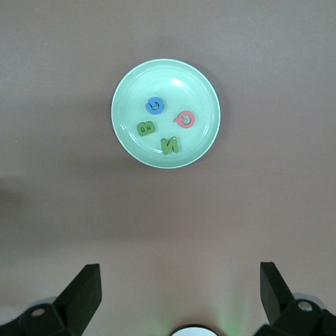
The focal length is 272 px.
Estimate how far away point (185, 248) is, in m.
0.611
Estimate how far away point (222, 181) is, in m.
0.559
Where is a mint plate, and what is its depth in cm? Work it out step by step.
Position in the image: (130, 143)
Endpoints: (110, 113), (220, 113)
Size in pixels = 220 − 110 = 110 px
Physical size ≈ 19.8 cm
Distance = focal length × physical size / size in pixels = 272 × 19.8 / 110 = 49.0 cm
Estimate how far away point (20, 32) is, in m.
0.467
